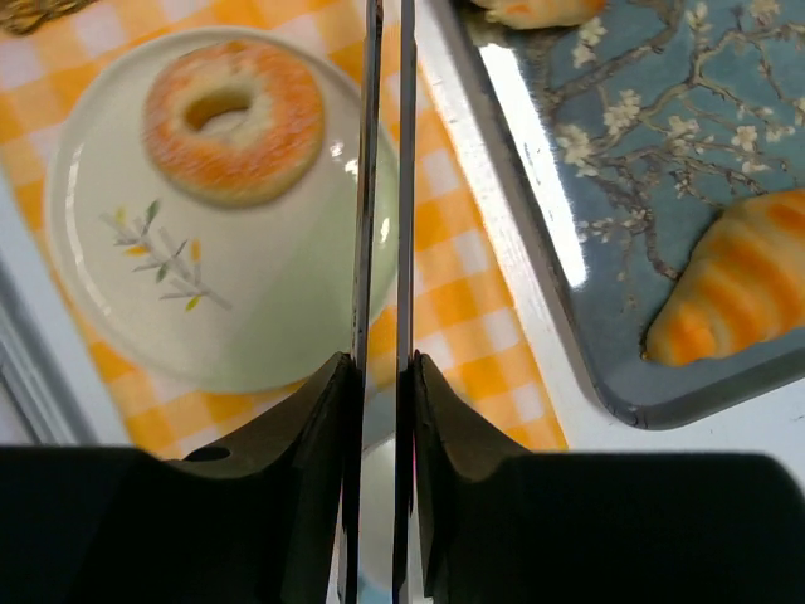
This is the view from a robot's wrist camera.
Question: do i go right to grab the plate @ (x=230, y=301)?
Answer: no

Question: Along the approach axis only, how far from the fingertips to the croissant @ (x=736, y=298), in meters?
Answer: Still 0.097 meters.

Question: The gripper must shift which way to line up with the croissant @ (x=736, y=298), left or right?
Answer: I'm going with right.

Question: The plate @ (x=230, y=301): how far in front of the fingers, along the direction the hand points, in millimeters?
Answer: 110 millimeters forward.

